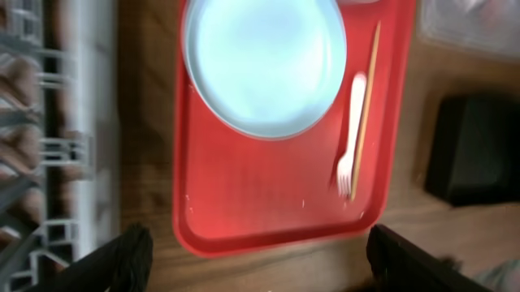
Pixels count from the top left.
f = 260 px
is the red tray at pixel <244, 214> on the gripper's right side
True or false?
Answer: false
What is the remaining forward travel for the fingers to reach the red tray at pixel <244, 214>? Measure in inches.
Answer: approximately 6.8 inches
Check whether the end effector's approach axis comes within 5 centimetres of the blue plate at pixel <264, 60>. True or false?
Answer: true
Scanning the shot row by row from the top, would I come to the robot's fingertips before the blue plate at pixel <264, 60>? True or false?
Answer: false
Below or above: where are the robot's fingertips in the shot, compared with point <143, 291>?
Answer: above
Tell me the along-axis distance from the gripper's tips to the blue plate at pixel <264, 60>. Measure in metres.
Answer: approximately 0.231 metres
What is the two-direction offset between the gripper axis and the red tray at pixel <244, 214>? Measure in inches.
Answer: left 0.7 inches, then down 5.4 inches
